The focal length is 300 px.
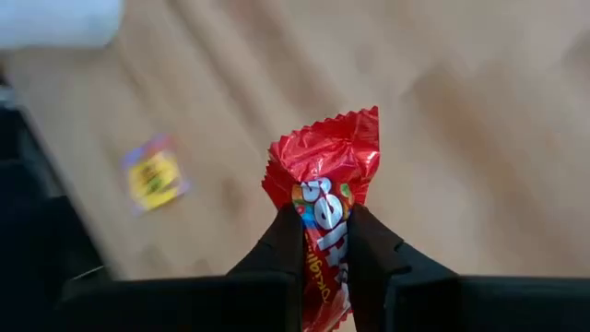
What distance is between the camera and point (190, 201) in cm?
34.9

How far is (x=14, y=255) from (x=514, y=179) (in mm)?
602

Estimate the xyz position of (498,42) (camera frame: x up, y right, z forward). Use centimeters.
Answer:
(8.7, 13.9, 20.8)

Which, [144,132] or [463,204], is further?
[144,132]

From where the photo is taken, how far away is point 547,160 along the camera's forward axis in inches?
8.13

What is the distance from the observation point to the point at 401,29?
0.232 m

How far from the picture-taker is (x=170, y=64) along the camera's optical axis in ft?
1.086

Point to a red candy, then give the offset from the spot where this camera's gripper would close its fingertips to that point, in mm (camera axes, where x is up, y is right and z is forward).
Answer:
[324,175], offset (15, -3, -10)

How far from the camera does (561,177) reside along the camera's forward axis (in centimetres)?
20.5

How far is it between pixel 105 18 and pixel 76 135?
17.5 cm

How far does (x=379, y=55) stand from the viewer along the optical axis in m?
0.241

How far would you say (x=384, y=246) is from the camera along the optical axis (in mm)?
72

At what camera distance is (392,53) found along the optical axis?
9.33 inches

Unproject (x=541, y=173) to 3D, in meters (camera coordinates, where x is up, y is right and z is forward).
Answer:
(-0.005, 0.170, 0.209)

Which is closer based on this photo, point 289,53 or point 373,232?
point 373,232

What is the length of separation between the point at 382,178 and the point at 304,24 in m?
0.151

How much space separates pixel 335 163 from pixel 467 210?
0.589 feet

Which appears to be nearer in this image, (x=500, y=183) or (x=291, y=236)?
(x=291, y=236)
